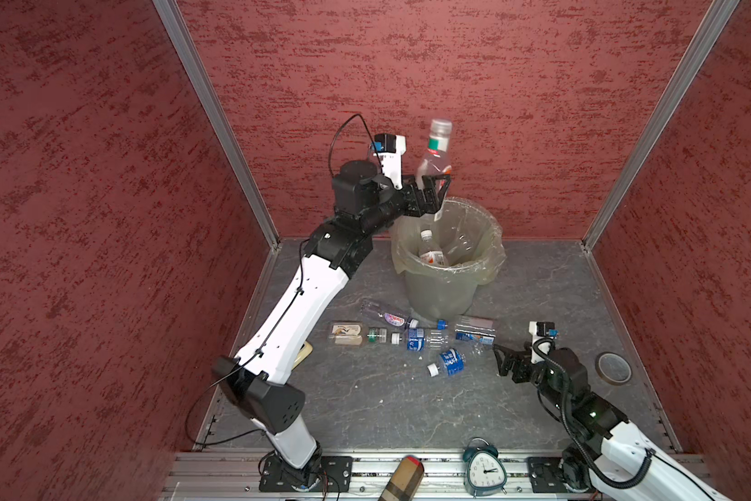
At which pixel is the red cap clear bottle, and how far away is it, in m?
(459, 244), 0.972 m
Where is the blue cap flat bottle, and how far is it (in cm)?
(482, 329), 99.6 cm
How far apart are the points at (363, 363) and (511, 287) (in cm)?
54.3
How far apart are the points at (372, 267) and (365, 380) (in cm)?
40.6
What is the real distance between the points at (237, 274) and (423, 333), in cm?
62.9
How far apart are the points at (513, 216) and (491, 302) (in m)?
0.335
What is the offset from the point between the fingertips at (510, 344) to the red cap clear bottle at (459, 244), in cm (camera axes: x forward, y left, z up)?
14.4, 10.7, 26.3
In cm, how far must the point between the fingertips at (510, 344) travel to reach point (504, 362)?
10.2
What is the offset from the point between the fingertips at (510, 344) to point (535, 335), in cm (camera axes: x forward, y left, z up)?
-10.0, -2.8, 4.3
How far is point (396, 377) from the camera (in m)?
0.912
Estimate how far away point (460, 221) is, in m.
0.976
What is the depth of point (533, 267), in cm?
116.3
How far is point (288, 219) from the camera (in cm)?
121.4
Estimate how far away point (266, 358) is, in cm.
43.8
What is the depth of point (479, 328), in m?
1.000
